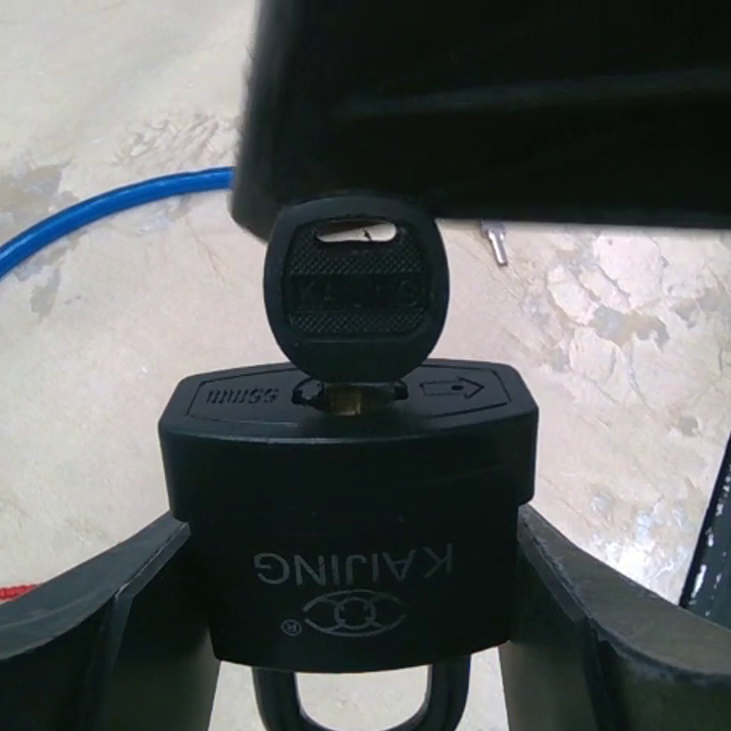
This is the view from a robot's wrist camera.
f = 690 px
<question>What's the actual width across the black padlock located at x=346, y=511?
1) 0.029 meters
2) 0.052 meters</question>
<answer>2</answer>
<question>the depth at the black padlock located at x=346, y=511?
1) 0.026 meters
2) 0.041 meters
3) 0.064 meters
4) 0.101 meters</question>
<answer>4</answer>
